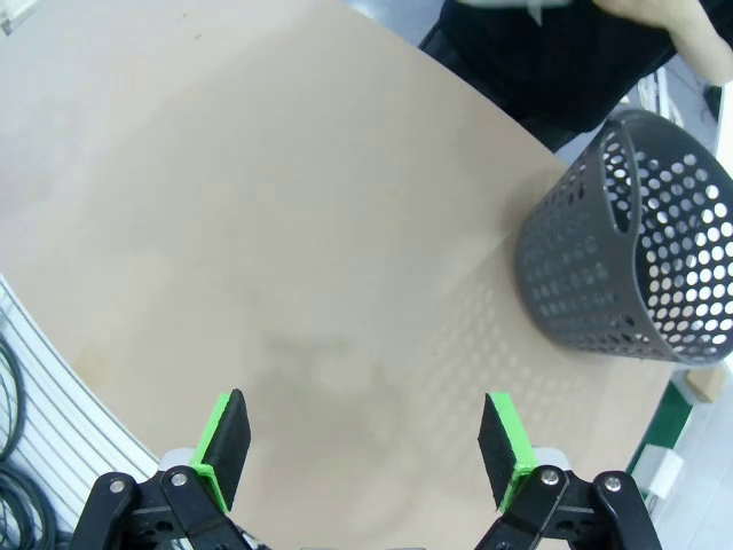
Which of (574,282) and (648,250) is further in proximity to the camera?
(648,250)

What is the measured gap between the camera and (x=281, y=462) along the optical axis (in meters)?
0.377

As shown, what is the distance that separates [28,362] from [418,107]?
26.71 inches

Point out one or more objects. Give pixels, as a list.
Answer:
- black mesh basket [624,246]

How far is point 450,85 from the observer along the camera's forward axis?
491 millimetres

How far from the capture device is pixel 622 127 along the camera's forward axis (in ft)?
0.855

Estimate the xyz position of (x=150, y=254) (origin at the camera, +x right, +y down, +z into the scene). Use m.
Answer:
(-0.228, -0.033, 0.394)

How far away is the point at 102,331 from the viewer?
371 millimetres

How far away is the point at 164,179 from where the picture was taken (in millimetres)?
412

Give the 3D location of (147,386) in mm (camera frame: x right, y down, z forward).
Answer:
(-222, 101, 369)

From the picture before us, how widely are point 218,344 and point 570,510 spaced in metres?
0.363

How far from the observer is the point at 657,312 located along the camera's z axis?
40.1 centimetres

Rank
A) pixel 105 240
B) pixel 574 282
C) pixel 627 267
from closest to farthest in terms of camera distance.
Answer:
1. pixel 627 267
2. pixel 574 282
3. pixel 105 240

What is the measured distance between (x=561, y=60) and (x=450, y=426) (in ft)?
1.500

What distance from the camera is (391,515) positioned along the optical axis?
38.3cm

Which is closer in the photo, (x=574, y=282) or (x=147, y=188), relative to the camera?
(x=574, y=282)

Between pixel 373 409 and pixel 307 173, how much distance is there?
258mm

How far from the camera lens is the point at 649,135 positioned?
297 millimetres
